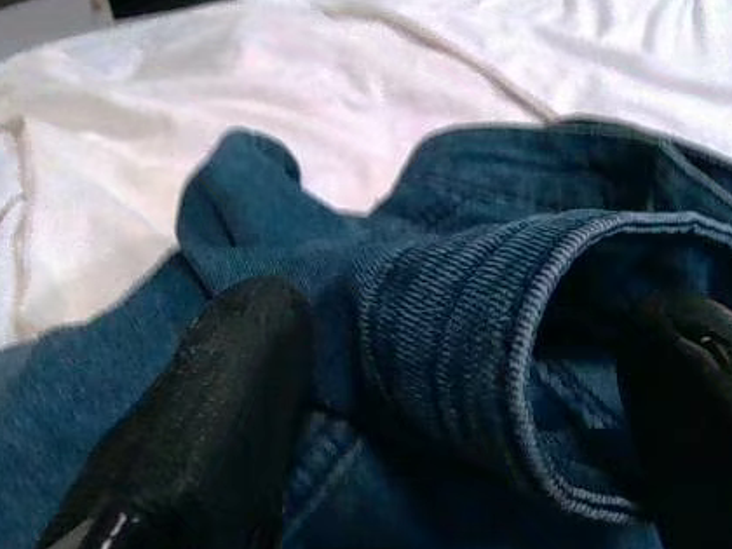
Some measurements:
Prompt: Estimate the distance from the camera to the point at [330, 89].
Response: around 0.464 m

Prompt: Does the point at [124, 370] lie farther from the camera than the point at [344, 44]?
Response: no

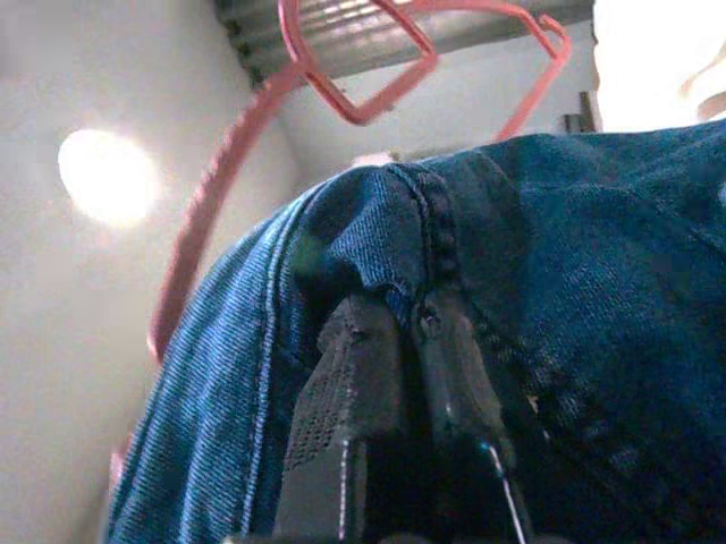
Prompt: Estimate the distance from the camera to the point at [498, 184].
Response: around 0.121 m

